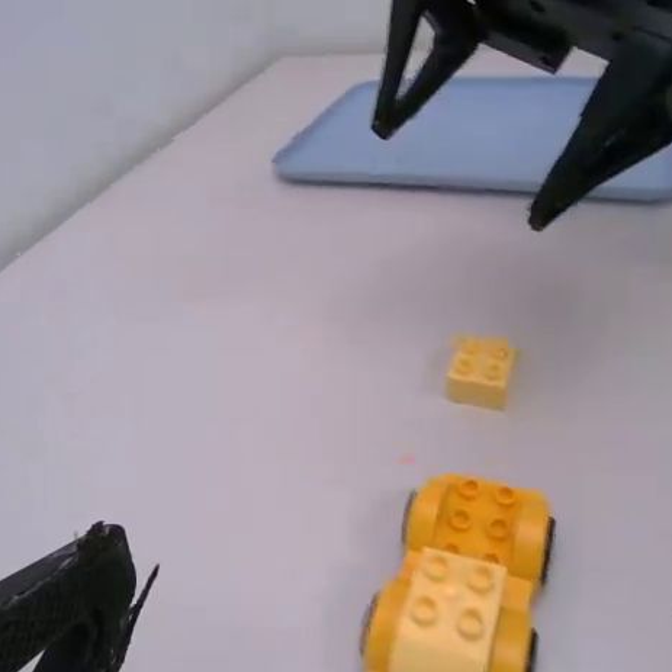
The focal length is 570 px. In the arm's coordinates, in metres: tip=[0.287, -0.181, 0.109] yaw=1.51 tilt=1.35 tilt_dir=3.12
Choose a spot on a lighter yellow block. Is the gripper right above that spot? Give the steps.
Lighter yellow block: at (441, 652)
Where the gripper would land: below the image
Offset right in the image ≈ -0.005 m
Offset up in the image ≈ 0.030 m
Image right, in the arm's axes = (cos(yaw), sin(yaw)) = (cos(1.51), sin(1.51)) = (0.061, 0.998)
Image up, in the arm's axes = (-sin(yaw), cos(yaw)) = (-0.998, 0.061)
Move = offset right × image right + offset up × image up = -0.005 × (0.061, 0.998) + 0.030 × (-0.998, 0.061) = (-0.030, -0.003) m
New position = tip + move = (0.287, -0.181) + (-0.030, -0.003) = (0.257, -0.184) m
Length of the move = √((-0.030)² + (-0.003)²) = 0.030 m
Lined up (within 0.02 m)? 0.030 ≥ 0.02, so no
